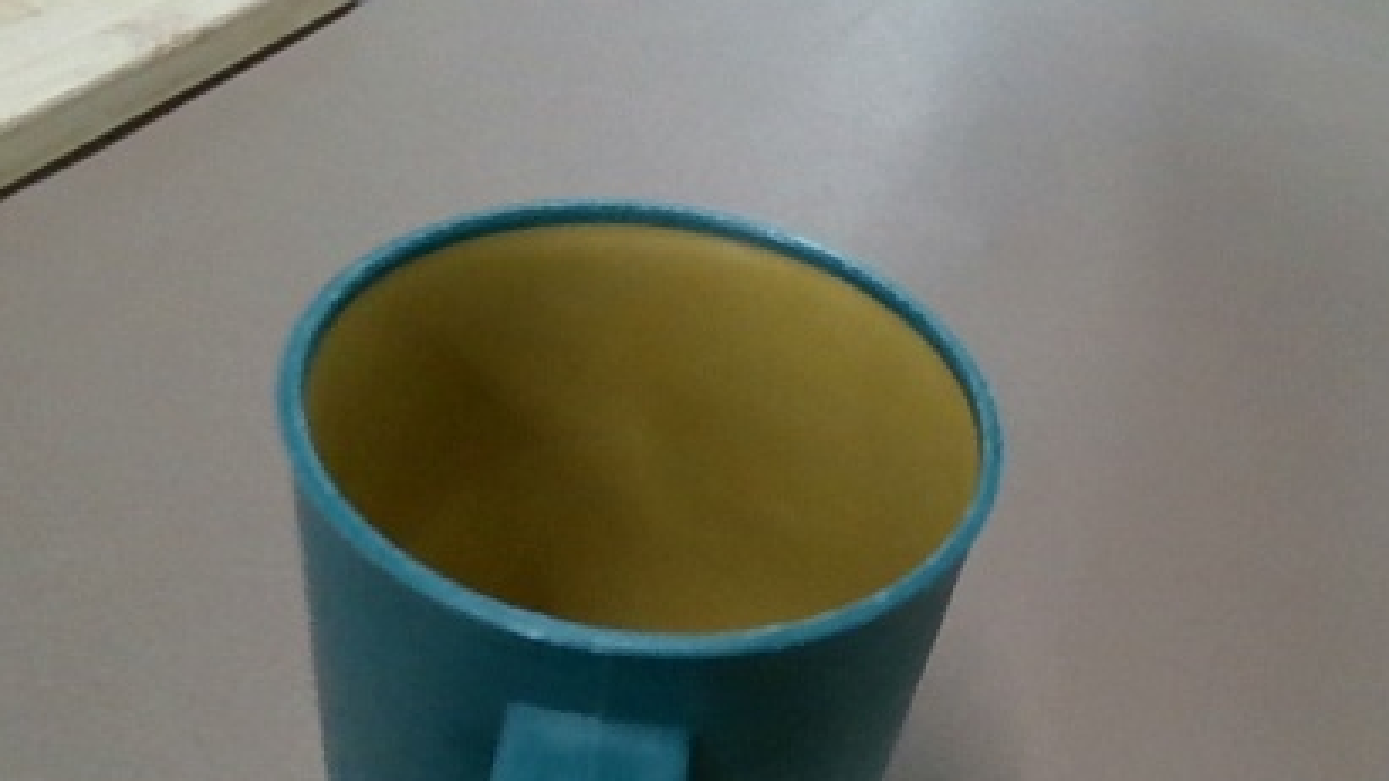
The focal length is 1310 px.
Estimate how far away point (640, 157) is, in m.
0.39
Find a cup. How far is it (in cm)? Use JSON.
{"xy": [643, 471], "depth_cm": 19.4}
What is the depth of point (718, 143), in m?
0.41
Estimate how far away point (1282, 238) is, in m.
0.44
